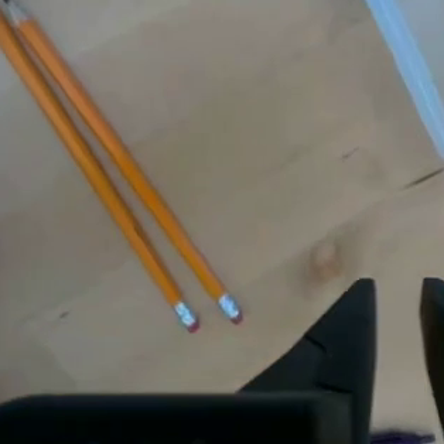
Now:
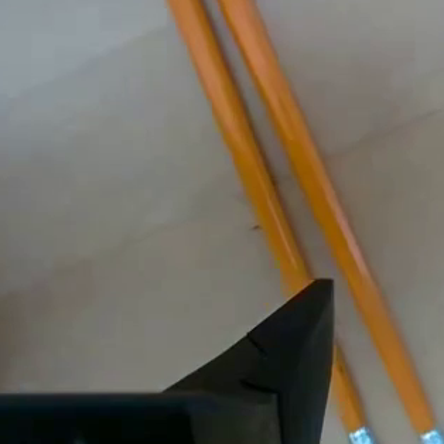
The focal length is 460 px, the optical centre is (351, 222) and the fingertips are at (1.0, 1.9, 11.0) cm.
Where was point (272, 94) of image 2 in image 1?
[92, 122]
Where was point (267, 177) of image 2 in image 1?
[97, 166]
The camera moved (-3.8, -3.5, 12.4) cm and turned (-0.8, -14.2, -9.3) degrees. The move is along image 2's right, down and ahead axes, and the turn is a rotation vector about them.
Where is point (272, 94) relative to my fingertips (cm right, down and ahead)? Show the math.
Same point in image 1: (92, 122)
Lens distortion: small, but there's too little parallax to triangulate reliably
Depth by eye: about 12.0 cm
Right of the camera = (x - centre x) * depth / focal length = (272 - 351) * 12.0 / 460 = -2.1 cm
Down from the camera = (y - centre y) * depth / focal length = (94 - 222) * 12.0 / 460 = -3.3 cm
Offset = (right, down, depth) - fingertips = (-2.1, -3.3, 12.0) - (1.0, 1.9, 11.0) = (-3.1, -5.2, 1.0) cm
Would closing now pinch that exact spot? no
